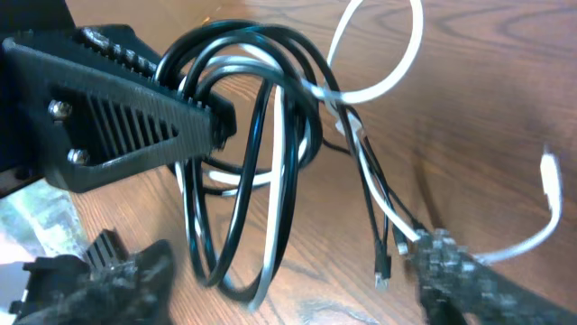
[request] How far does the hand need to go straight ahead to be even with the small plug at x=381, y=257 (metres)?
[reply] around 0.181 m
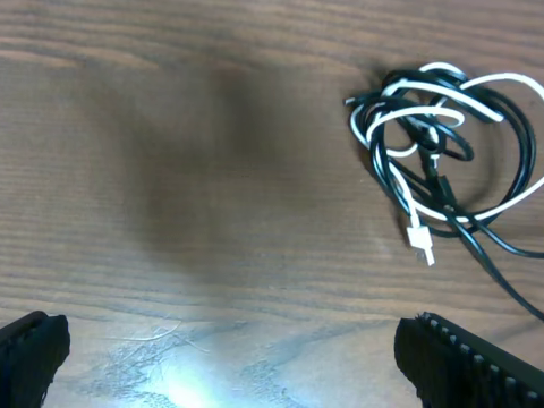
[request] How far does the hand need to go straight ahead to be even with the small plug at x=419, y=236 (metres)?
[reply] around 0.128 m
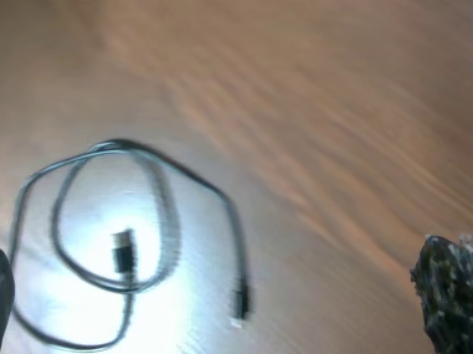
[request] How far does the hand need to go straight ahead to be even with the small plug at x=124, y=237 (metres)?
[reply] around 0.216 m
